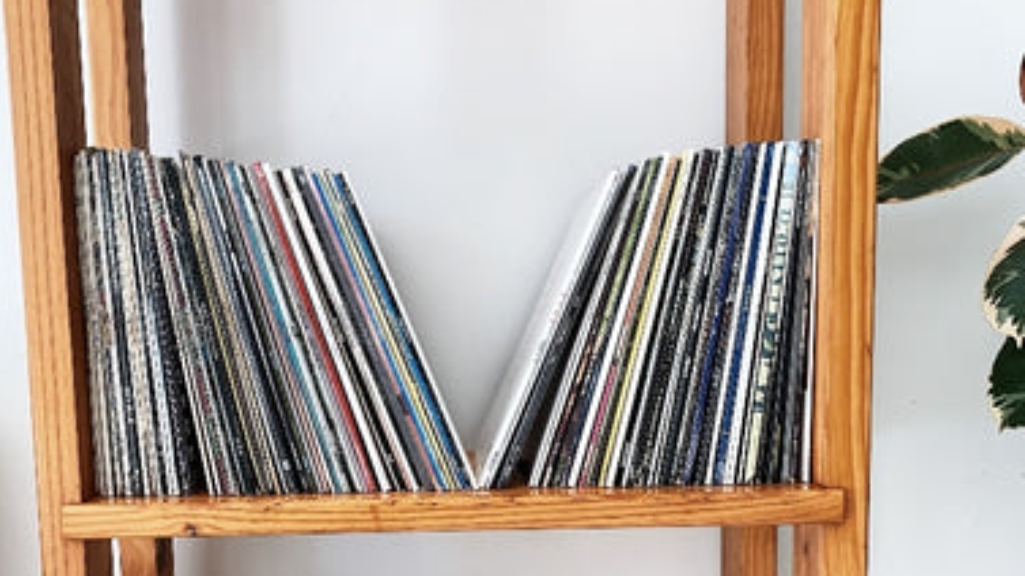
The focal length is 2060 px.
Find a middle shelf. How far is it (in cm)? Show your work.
Position in the image: (449, 509)
Edge pixels: (63, 520), (841, 504)
Size in pixels = sqrt((841 - 63)^2 + (520 - 504)^2) = 778 px
Physical size: about 69.9 cm
Depth = focal length * physical size / size in pixels = 2060 * 69.9 / 778 = 185.1 cm
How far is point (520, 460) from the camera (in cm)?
195.2
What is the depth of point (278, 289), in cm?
191.2
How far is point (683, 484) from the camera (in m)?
1.921
